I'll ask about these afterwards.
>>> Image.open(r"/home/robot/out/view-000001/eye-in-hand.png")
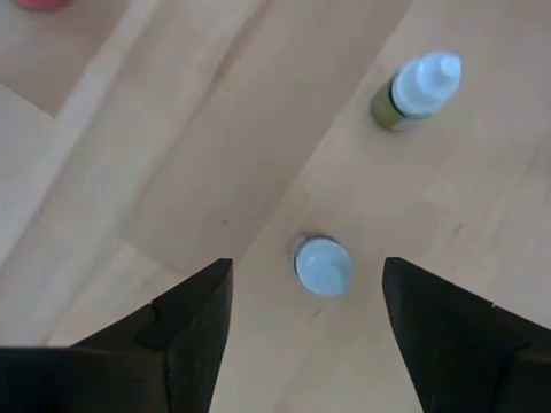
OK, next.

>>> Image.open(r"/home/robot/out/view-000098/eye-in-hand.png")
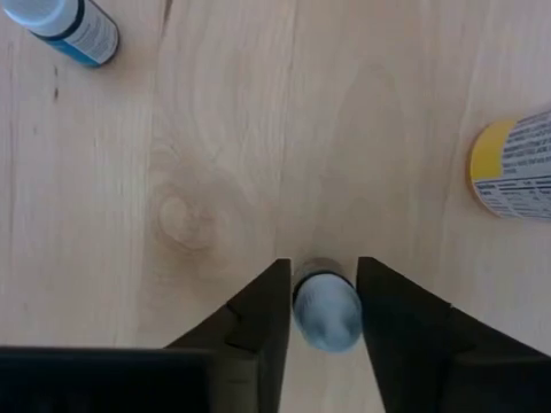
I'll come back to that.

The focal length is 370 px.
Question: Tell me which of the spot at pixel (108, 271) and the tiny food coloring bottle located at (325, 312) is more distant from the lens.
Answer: the spot at pixel (108, 271)

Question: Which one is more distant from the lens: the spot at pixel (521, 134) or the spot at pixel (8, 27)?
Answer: the spot at pixel (8, 27)

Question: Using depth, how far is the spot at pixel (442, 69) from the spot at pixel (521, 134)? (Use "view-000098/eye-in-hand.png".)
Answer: 4.1 centimeters

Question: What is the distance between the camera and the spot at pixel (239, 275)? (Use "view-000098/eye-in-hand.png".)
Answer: 13.0 centimeters

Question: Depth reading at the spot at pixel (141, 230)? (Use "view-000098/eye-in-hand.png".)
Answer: 13.0 centimeters

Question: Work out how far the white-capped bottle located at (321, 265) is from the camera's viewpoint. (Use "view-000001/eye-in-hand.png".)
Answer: 12.1 centimeters

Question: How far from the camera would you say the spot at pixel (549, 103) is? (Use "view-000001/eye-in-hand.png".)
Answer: 15.3 centimeters

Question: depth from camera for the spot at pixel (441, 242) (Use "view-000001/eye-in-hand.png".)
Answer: 15.3 centimeters

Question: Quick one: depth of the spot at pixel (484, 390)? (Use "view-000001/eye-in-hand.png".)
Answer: 6.3 centimeters

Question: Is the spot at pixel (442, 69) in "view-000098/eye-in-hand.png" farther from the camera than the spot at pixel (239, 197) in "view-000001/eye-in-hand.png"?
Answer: no

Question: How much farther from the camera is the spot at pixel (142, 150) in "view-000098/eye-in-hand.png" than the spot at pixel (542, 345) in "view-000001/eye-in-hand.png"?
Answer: 7.1 centimeters

